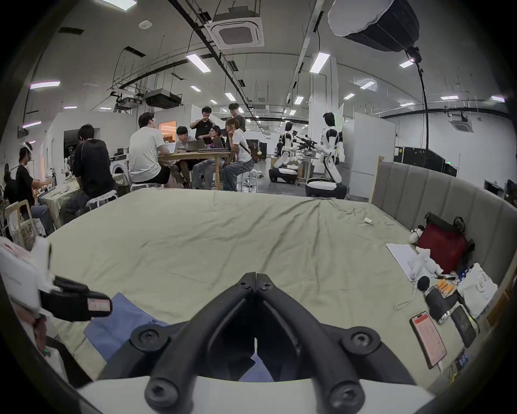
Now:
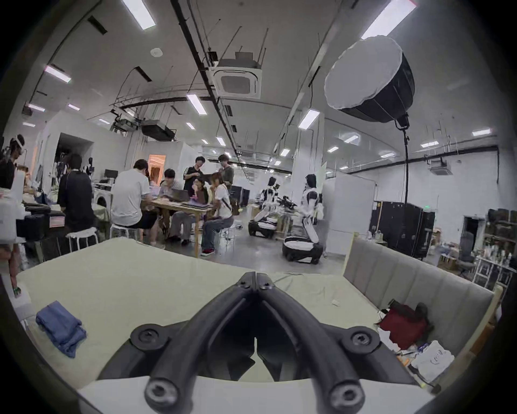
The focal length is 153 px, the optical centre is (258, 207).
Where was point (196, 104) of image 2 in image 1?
[198, 64]
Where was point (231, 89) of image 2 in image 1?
[232, 41]
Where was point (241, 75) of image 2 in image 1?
[240, 25]
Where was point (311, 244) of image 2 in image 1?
[334, 184]
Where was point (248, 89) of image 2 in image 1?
[251, 38]
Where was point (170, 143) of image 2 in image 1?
[177, 108]
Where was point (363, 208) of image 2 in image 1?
[384, 150]
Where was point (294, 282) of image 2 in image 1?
[322, 204]
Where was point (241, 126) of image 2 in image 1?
[249, 80]
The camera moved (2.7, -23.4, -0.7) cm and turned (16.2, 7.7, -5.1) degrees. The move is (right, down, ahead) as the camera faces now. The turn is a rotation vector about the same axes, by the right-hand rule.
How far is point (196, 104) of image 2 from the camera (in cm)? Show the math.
Same point in image 1: (198, 64)
Lens distortion: too large to triangulate
Depth by eye: about 357.1 cm
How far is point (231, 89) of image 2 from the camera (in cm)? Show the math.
Same point in image 1: (232, 41)
Lens distortion: too large to triangulate
Depth by eye: about 267.2 cm
